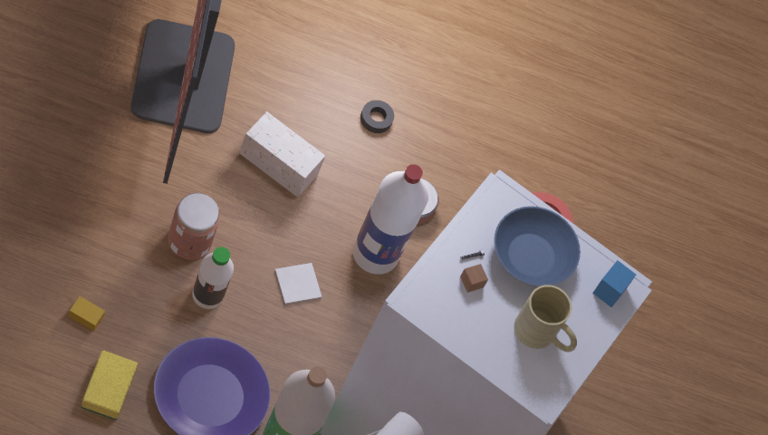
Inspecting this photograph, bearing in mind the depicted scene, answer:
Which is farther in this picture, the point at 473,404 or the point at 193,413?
the point at 193,413

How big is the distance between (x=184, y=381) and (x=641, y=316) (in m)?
0.87

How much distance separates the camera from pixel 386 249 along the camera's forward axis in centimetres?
404.3

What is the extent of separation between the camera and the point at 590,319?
11.660 feet

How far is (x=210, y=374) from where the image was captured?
12.998 feet

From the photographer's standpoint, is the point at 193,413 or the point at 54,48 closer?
the point at 193,413

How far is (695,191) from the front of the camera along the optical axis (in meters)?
4.36

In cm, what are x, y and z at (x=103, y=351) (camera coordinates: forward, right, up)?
(390.4, -48.3, -23.0)

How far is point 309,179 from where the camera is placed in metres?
4.15

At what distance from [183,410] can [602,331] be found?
79.9cm

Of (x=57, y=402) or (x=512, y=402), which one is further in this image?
(x=57, y=402)

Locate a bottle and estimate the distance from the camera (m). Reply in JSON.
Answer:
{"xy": [302, 404], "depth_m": 3.699}

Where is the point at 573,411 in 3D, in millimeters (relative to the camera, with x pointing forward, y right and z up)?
(4086, 342, -351)

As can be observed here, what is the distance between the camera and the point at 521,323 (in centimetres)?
348.4

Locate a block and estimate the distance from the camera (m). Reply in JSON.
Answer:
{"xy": [614, 284], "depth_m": 3.534}

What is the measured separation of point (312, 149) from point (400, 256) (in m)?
0.25

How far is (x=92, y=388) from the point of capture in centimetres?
386.8

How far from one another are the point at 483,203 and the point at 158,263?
2.352 feet

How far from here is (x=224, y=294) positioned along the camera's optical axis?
3997mm
